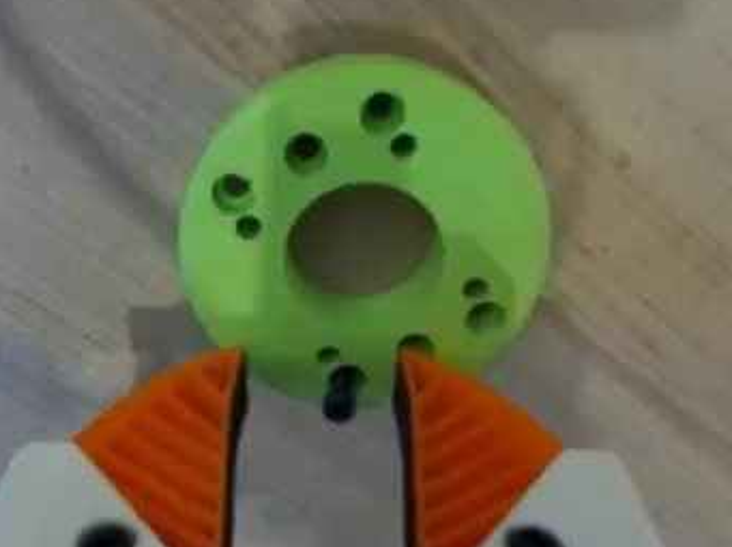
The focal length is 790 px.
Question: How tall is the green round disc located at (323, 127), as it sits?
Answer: 0.021 m.

